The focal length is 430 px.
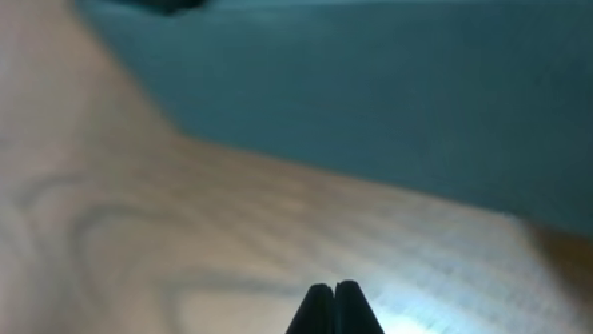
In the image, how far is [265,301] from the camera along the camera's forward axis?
7.69 inches

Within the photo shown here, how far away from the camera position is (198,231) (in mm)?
231

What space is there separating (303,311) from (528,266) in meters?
0.088

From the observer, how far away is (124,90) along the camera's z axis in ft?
0.993

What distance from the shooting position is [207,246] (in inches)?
8.85

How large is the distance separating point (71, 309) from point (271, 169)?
18.7 cm

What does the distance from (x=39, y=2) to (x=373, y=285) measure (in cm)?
43.7

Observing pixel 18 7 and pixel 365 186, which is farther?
pixel 18 7

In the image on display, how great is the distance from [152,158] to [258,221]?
0.319ft

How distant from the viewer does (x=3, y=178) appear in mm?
409

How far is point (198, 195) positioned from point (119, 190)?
78 millimetres

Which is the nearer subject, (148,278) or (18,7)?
(148,278)

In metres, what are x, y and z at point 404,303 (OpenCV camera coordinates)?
(0.039, 0.049, 0.155)

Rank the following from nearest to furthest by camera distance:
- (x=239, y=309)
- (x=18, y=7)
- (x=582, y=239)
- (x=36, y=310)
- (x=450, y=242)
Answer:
(x=582, y=239)
(x=450, y=242)
(x=239, y=309)
(x=36, y=310)
(x=18, y=7)

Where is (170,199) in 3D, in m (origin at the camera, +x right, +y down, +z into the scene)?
(-0.071, 0.018, 0.250)

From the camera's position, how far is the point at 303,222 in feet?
0.620

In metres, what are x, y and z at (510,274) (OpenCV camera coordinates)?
(0.069, 0.034, 0.134)

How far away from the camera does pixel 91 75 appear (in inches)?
13.26

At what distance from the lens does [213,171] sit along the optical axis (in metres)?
0.231

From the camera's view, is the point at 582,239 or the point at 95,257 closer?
the point at 582,239

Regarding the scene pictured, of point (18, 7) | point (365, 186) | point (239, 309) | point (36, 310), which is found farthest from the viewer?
point (18, 7)

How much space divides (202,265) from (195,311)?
0.076 feet

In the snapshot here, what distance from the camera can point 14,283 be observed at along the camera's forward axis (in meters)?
0.356
